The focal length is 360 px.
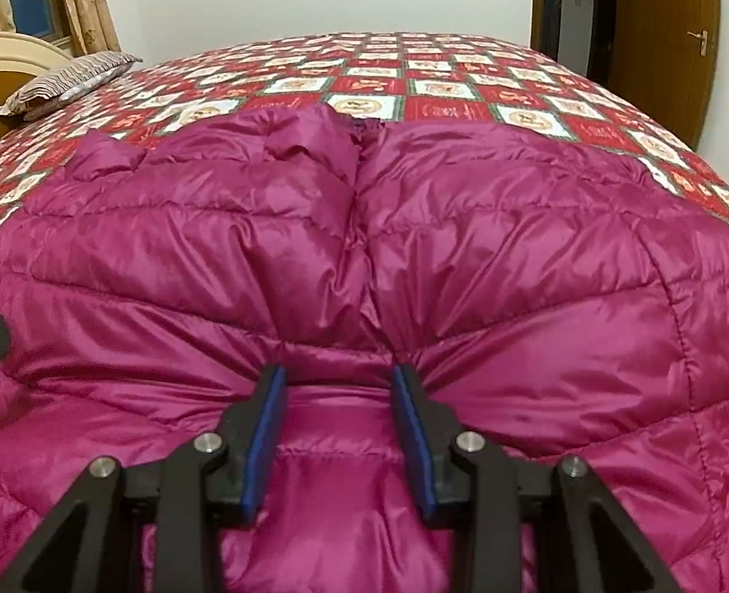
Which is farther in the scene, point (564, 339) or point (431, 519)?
point (564, 339)

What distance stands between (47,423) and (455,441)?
0.473 feet

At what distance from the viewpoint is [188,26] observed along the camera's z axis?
4.511 ft

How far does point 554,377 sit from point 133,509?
4.99 inches

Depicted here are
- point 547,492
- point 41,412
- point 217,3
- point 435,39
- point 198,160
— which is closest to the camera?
point 547,492

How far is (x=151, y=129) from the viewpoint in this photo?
1.178ft

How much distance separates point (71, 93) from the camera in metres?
0.777

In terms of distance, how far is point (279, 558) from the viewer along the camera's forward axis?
0.250 ft

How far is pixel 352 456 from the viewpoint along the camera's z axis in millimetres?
107

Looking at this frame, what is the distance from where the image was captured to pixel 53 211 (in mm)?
144

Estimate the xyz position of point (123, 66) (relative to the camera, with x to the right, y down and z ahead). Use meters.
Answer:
(-0.944, -0.927, 1.006)

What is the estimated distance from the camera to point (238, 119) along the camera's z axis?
181mm

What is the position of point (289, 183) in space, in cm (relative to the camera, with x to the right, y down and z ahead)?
(-3.0, -4.6, 14.2)

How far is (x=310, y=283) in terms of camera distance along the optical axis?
12.3 centimetres

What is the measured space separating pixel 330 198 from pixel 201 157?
0.081 metres

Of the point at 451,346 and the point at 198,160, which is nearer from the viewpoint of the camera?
the point at 451,346

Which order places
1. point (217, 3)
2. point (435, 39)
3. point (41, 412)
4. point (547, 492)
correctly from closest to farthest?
point (547, 492) < point (41, 412) < point (435, 39) < point (217, 3)

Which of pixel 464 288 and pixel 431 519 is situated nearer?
pixel 431 519

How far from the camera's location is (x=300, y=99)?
36.3cm

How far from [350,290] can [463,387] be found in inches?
2.02

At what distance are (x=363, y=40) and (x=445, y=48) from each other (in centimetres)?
23.7

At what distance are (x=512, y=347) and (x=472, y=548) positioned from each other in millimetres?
77

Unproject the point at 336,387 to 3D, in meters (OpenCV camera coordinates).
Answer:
(-0.010, 0.032, 0.126)
